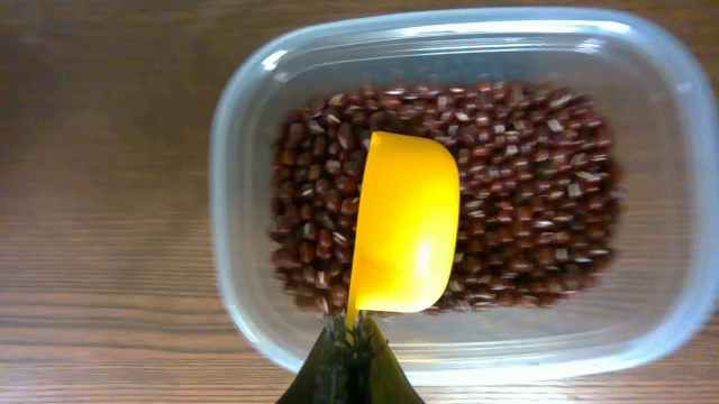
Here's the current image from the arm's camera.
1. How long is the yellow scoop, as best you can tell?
5 centimeters
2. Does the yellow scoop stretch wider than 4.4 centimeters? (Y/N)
N
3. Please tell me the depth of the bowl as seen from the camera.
13 centimeters
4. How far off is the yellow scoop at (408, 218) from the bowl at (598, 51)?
9 centimeters
